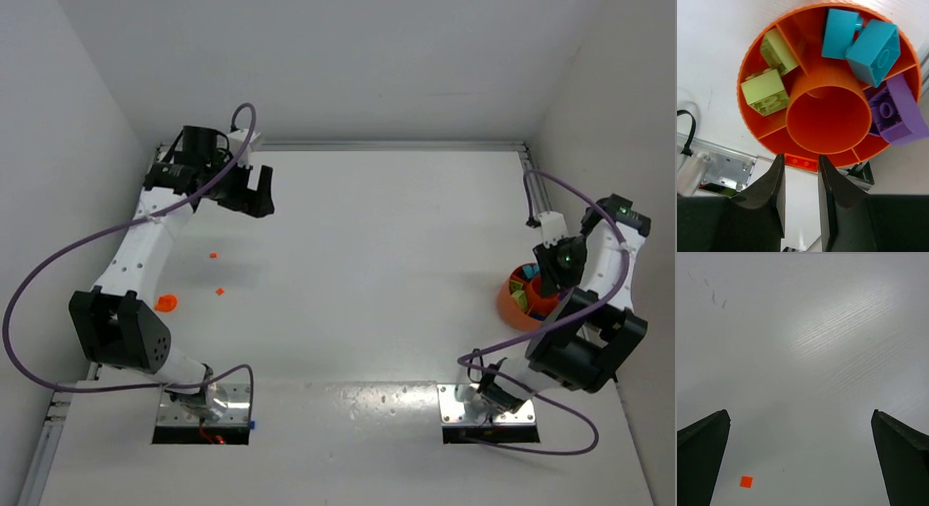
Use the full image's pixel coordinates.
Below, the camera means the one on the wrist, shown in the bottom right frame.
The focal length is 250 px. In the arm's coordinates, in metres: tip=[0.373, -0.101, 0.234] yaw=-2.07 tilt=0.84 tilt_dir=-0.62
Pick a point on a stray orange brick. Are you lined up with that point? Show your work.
Stray orange brick: pixel (746, 482)
Spot straight below the gripper: (784, 391)
Gap right in the image: about -0.059 m
Gap up in the image: about -0.137 m
Image right, in the arm's axes = (cos(yaw), sin(yaw)) = (cos(-2.07), sin(-2.07)) = (-0.479, -0.878)
Image up, in the arm's axes = (-sin(yaw), cos(yaw)) = (0.878, -0.479)
Move = gap right * image right + gap up * image up = -0.059 * (-0.479, -0.878) + (-0.137) * (0.878, -0.479) = (-0.092, 0.117) m
Target = tip + move = (0.373, -0.101) + (-0.092, 0.117) = (0.281, 0.016) m
Length of the move = sqrt((-0.092)^2 + 0.117^2) = 0.149 m
Lined up (within 0.02 m)? 0.149 >= 0.02, so no
